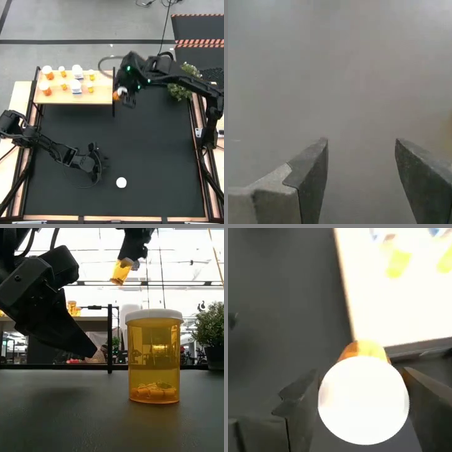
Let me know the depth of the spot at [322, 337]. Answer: The distance between the lens and the spot at [322, 337] is 0.409 meters.
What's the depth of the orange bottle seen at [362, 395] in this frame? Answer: The camera is separated from the orange bottle seen at [362, 395] by 0.092 meters.
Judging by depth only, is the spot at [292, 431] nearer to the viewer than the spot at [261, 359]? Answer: Yes.
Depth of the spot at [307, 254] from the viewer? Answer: The z-distance from the camera to the spot at [307, 254] is 0.451 meters.
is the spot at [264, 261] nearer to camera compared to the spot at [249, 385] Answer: No.
